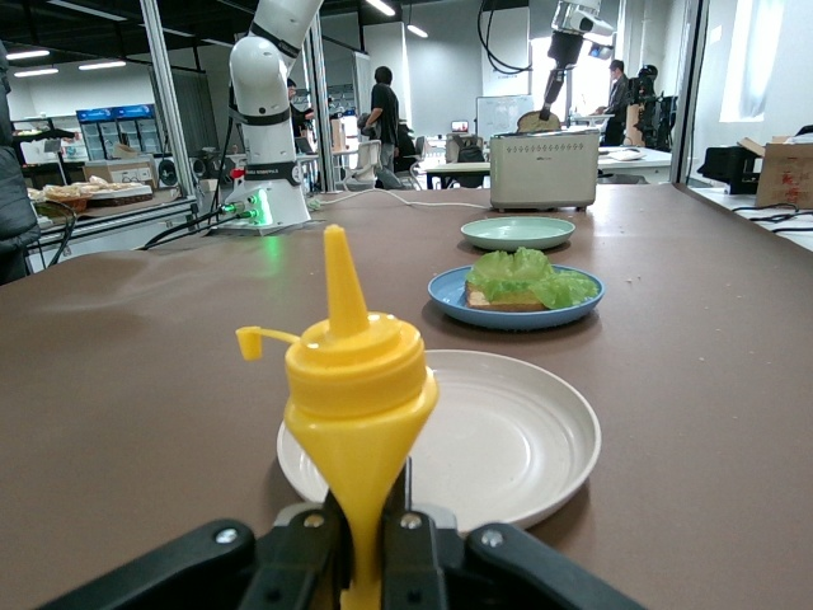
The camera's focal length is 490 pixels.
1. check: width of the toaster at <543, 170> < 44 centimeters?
yes
